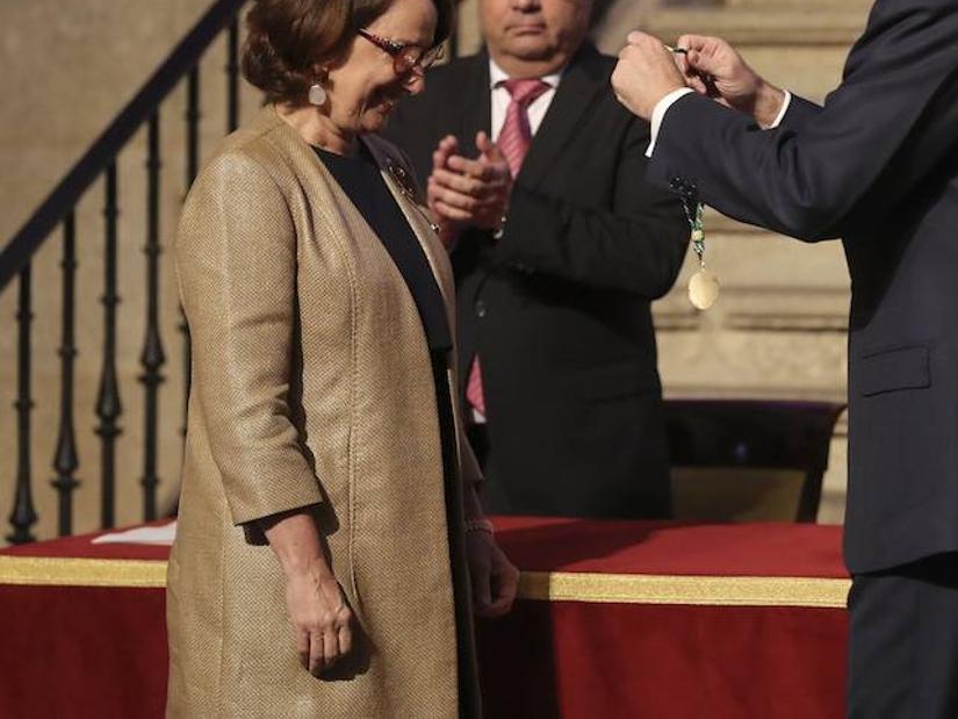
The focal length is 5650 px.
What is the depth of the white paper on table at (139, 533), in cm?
698.4
